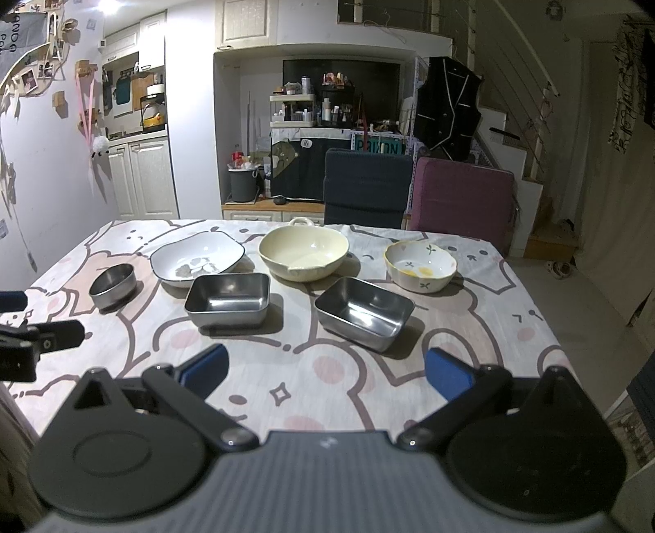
**Question:** From this vantage point, how far off is point (326, 413) in cm? Return JSON.
**Answer:** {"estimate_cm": 34.3}

**Question:** depth from camera for point (229, 77)
[cm] Return JSON.
**Answer:** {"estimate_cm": 197.4}

**Question:** Now determine: point (480, 277) or point (481, 74), which is farther from the camera? Return JSON.
**Answer:** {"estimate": "point (481, 74)"}

**Question:** Give me the range from the camera to point (164, 57). [cm] Return JSON.
**Answer:** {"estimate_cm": 161.1}

**Question:** Guess how far point (405, 419) is from the lens. [cm] Return JSON.
**Answer:** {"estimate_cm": 33.2}

**Question:** Looking at this photo, what's the depth of point (425, 332) in cm? Return JSON.
**Answer:** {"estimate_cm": 46.5}

**Question:** If I drew a straight line from point (425, 332) to point (481, 74), how long would it be in cm? Return JSON.
**Answer:** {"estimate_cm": 210.1}

